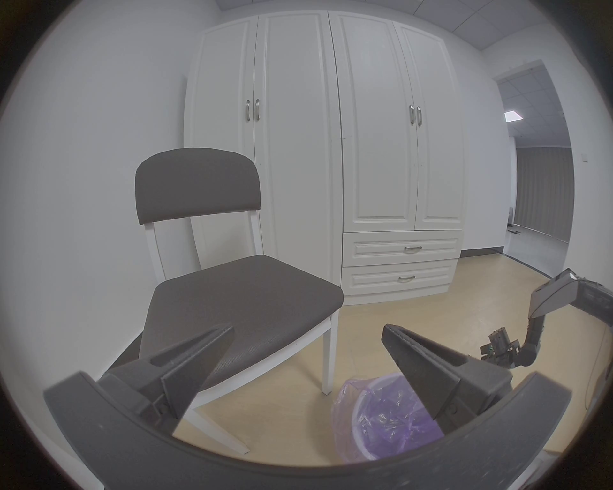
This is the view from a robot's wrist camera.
<question>Guess how far the surface at x=426, y=276 is from the lens. A rough figure will do. Spell it out.</question>
<answer>Eighty-seven centimetres</answer>
<question>What's the camera depth reading for the surface at x=187, y=216? A rough figure will do. Spell it out.</question>
<answer>Forty-two centimetres</answer>
<question>Tell me the distance from the camera to the surface at x=170, y=273. A rough figure will do. Spell it out.</question>
<answer>Eighty-two centimetres</answer>
<question>What's the distance between the surface at x=426, y=276 and the surface at x=273, y=327? A rough figure will do. Spell it out.</question>
<answer>One hundred one centimetres</answer>
<question>What depth does the camera see the surface at x=348, y=388 at? A rough figure will do. Spell it out.</question>
<answer>Thirty-two centimetres</answer>
